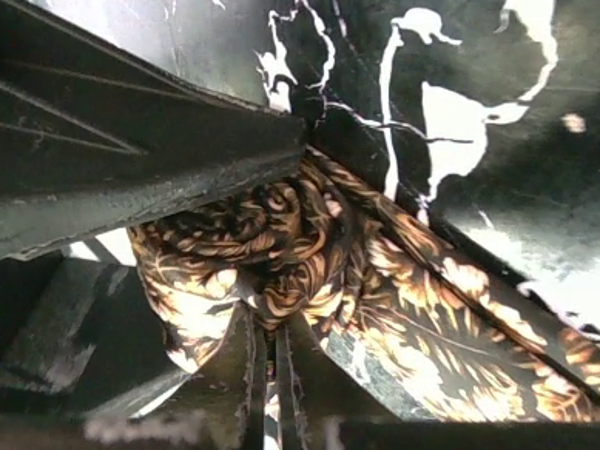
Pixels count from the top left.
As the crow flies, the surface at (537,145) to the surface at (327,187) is 0.05 metres.
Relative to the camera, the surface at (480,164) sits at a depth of 0.11 metres.
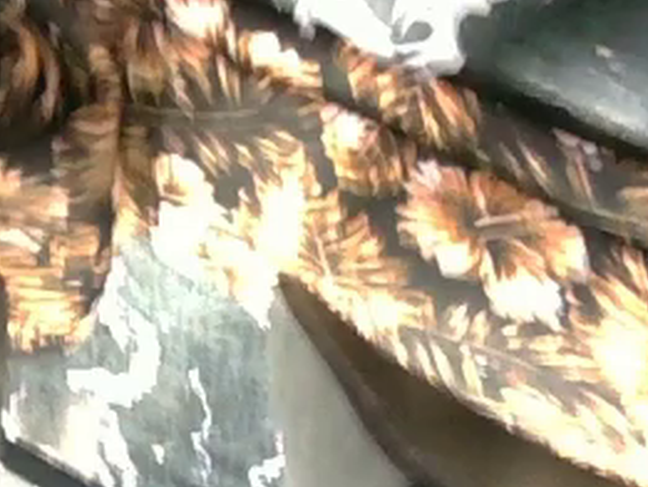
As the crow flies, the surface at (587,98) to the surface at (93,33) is 0.07 metres.
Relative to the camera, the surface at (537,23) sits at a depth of 0.12 metres.
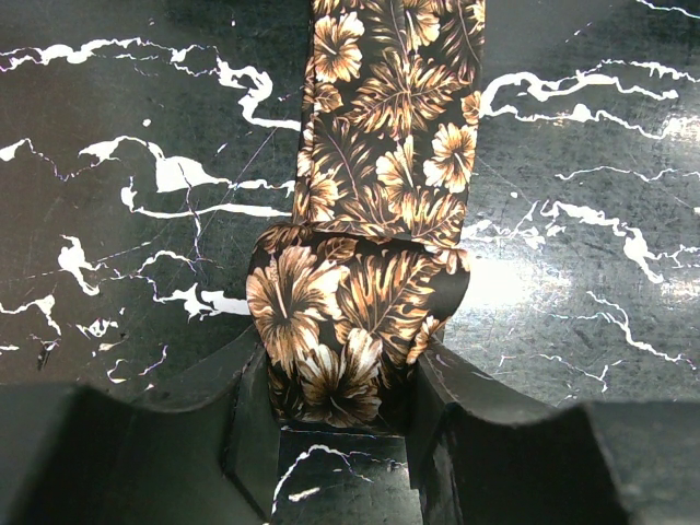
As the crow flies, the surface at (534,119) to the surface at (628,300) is 0.08 metres.
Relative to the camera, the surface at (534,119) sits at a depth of 0.16 metres.
